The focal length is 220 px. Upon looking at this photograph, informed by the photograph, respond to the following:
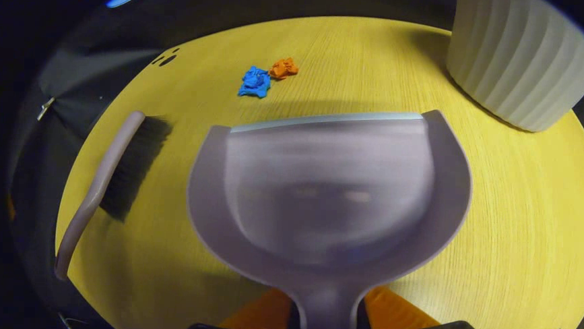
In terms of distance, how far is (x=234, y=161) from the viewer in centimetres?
20.1

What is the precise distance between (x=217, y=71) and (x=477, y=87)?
0.389 m

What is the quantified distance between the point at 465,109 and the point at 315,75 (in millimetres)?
198

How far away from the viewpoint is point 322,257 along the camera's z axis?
149 millimetres

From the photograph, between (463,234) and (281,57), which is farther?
(281,57)

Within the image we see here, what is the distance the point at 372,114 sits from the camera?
17.9 centimetres

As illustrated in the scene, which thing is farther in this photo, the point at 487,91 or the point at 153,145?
the point at 153,145

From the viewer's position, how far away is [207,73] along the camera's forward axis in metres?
0.345

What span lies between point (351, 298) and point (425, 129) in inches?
6.60

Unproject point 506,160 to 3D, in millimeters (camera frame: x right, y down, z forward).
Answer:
(225, -14, 146)

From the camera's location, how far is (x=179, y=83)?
35.8cm

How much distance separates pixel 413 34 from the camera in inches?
12.00

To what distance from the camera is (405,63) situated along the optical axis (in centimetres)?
25.2

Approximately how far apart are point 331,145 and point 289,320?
155mm

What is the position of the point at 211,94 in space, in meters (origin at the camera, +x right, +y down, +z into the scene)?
(-0.126, -0.123, 0.300)

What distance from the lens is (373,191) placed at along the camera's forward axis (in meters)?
0.165

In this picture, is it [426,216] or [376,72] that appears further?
[376,72]

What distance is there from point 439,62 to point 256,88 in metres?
0.278

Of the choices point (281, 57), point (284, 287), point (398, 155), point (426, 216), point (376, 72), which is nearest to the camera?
point (284, 287)

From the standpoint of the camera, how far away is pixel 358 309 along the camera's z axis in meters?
0.087

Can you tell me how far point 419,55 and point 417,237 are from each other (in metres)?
0.311

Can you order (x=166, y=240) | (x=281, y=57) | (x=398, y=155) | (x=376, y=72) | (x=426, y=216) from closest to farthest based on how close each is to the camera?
1. (x=426, y=216)
2. (x=398, y=155)
3. (x=166, y=240)
4. (x=376, y=72)
5. (x=281, y=57)

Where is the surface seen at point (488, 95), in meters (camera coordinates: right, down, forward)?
(0.217, -0.102, 0.159)
